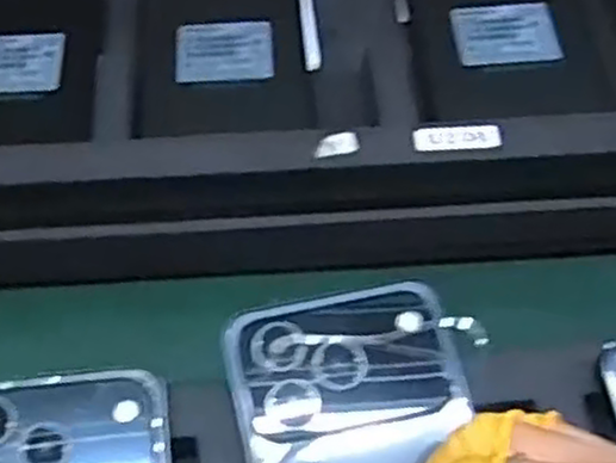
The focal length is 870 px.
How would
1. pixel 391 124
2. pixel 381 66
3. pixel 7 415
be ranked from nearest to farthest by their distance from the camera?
pixel 7 415, pixel 391 124, pixel 381 66

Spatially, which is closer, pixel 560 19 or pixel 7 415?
pixel 7 415

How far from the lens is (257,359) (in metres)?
0.292

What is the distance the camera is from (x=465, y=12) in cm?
41.7

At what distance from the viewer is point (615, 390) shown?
0.979ft

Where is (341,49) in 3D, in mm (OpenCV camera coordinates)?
(13, -82, 412)

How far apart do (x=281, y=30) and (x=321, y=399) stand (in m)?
0.195

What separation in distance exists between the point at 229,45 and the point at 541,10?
5.53 inches

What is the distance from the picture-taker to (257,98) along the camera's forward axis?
0.387 meters

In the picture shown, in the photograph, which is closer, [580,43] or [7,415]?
[7,415]

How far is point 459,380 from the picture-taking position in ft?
0.969

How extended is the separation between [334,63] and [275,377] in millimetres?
171

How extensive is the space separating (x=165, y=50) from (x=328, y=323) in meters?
0.167

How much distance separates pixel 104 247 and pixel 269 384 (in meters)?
0.137

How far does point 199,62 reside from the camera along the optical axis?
39.2cm

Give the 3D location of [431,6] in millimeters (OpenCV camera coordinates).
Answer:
(55, -103, 427)

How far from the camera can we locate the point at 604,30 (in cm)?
40.7

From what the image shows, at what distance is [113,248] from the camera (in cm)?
39.2

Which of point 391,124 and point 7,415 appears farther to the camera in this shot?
point 391,124

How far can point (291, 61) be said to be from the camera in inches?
15.88

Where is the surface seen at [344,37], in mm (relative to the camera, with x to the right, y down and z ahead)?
(15, -88, 417)

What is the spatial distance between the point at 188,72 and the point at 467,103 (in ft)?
0.395

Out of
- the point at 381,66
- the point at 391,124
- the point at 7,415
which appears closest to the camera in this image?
the point at 7,415
